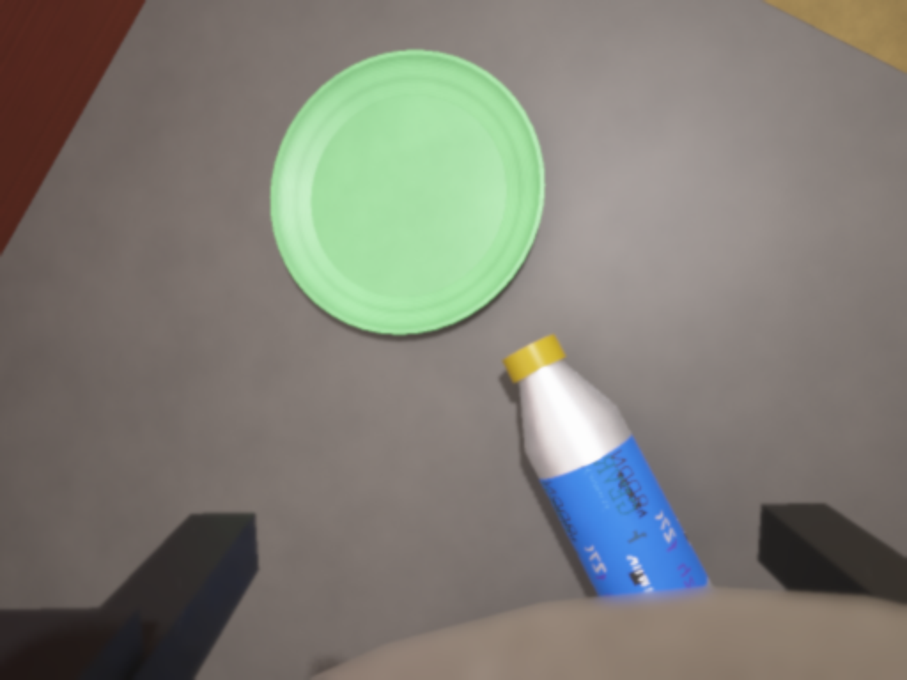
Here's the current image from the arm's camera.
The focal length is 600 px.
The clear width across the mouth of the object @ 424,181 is 6 inches.
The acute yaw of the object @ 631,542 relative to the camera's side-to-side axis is 63°.
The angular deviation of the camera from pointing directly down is 12°.
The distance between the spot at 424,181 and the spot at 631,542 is 9 inches.
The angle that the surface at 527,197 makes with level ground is 25°.
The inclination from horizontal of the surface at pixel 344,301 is 25°.
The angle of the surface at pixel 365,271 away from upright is 90°.
